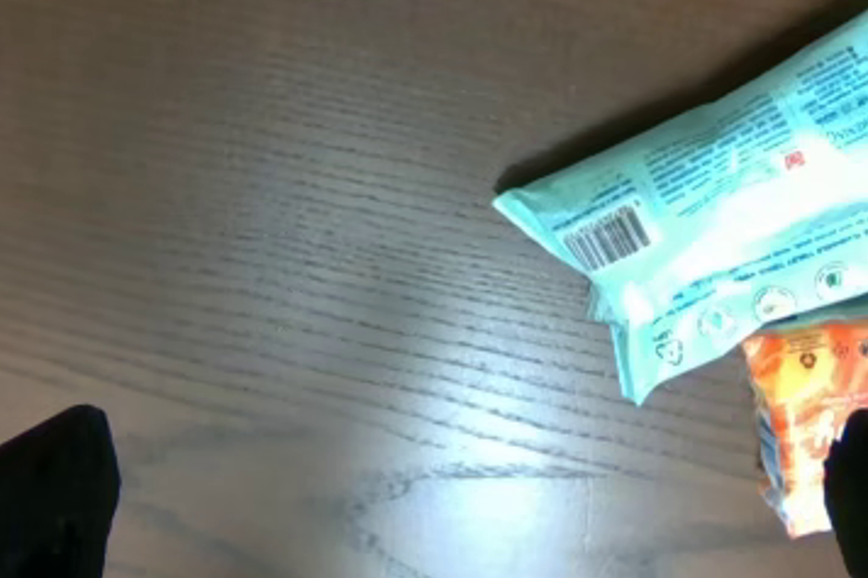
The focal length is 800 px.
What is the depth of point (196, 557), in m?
0.30
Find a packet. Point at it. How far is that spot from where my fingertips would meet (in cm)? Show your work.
Where the fingertips would meet: at (456, 454), depth ~ 9.5 cm
Packet: at (776, 206), depth ~ 22.9 cm
Ahead = object depth - fingertip depth = 22.9 - 9.5 = 13.4 cm
Right of the fingertips ~ 9.1 cm
Down from the fingertips ~ -2.4 cm
Distance = sqrt(ahead**2 + right**2 + down**2) = sqrt(13.4**2 + 9.1**2 + (-2.4)**2) = 16.4 cm
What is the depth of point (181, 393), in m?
0.28
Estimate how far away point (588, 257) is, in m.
0.24
